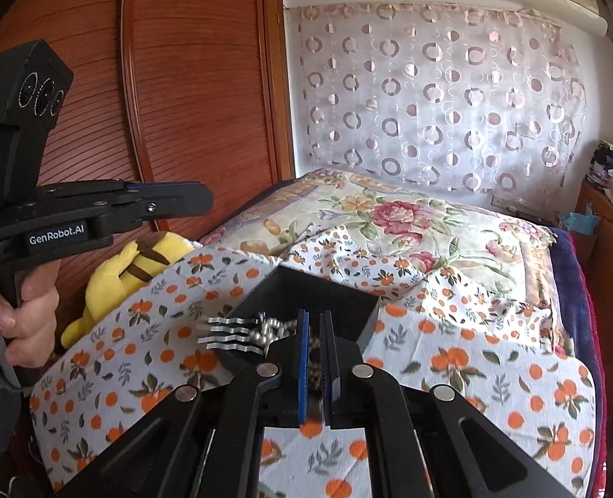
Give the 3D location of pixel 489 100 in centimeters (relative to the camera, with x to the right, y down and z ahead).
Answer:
(125.3, -104.0, 124.8)

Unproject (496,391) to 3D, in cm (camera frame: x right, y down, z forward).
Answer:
(19.7, 14.7, 18.7)

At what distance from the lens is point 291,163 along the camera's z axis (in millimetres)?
2302

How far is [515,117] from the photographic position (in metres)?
1.19

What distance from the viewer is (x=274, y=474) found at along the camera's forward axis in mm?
159

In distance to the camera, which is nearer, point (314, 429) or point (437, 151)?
point (314, 429)

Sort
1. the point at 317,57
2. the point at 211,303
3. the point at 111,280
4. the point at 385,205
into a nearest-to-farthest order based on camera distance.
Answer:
the point at 211,303 < the point at 111,280 < the point at 385,205 < the point at 317,57

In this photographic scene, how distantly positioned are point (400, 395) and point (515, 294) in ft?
2.77

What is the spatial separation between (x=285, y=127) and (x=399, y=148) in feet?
3.23

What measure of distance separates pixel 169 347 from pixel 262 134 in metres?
1.17

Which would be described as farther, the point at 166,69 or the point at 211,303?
the point at 166,69

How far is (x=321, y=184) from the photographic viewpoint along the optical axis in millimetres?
1310

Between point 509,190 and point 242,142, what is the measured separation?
1.84 m

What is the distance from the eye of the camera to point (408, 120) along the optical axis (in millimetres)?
1679

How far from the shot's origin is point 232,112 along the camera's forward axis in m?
1.01

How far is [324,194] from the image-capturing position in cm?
123.3

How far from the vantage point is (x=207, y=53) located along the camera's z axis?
0.78 m

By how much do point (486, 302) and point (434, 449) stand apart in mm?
735

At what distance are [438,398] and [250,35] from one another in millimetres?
1387

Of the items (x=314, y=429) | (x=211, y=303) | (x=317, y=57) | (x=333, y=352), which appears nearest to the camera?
(x=333, y=352)

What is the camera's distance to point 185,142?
0.86 metres

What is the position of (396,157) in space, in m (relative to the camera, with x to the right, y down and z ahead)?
(0.706, -0.727, 1.883)

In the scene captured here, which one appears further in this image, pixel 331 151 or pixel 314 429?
pixel 331 151
